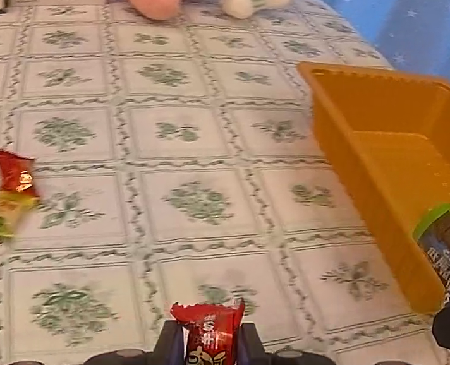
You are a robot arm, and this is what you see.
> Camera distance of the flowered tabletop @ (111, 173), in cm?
Approximately 37.5 cm.
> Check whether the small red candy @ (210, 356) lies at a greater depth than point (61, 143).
Nope.
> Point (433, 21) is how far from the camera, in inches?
Point (433, 21) sits about 36.1 in away.
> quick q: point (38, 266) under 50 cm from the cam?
Yep.
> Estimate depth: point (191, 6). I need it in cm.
The camera is 65.4 cm from point (191, 6).
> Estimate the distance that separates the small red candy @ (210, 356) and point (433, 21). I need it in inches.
Estimated: 39.2 in.
